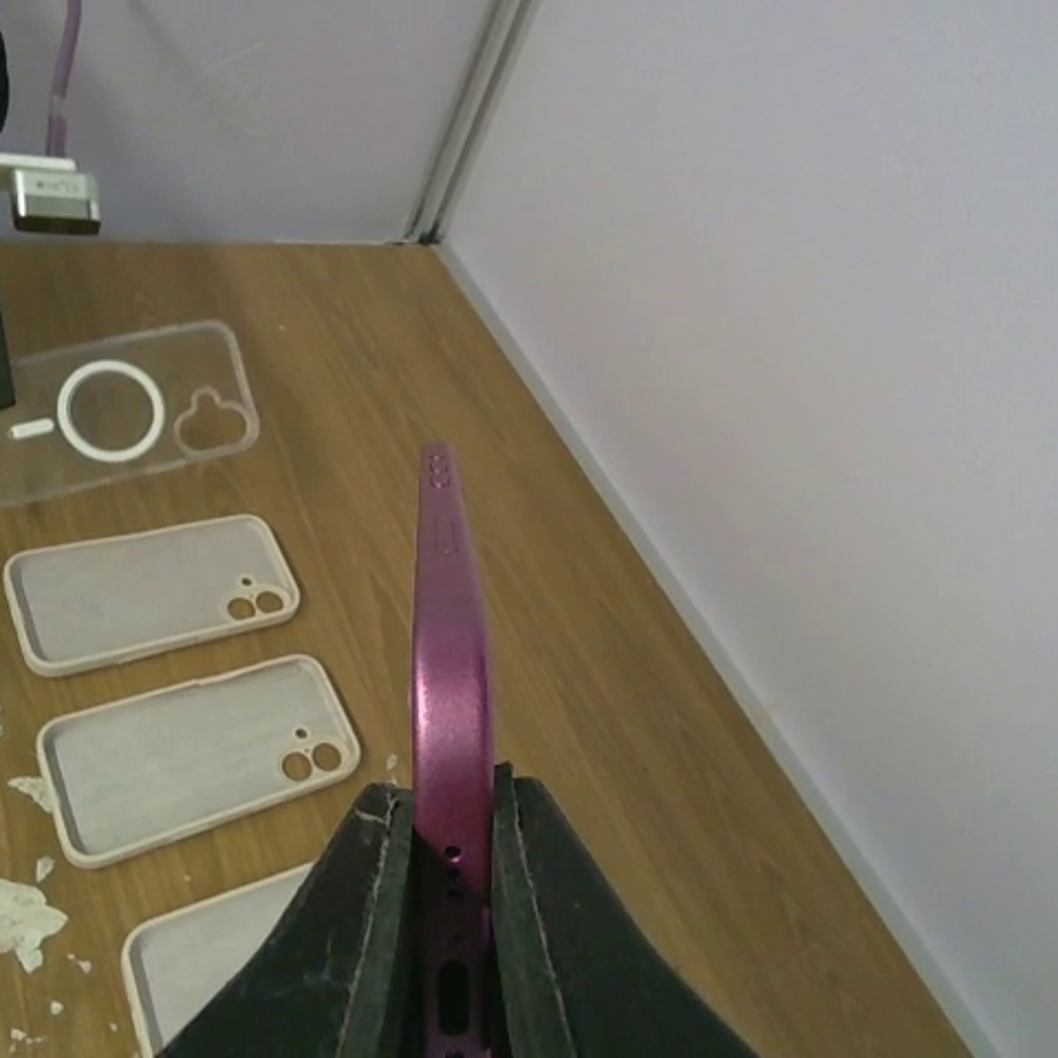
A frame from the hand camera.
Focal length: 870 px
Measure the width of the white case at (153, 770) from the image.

around 76 mm

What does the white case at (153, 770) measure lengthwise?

around 149 mm

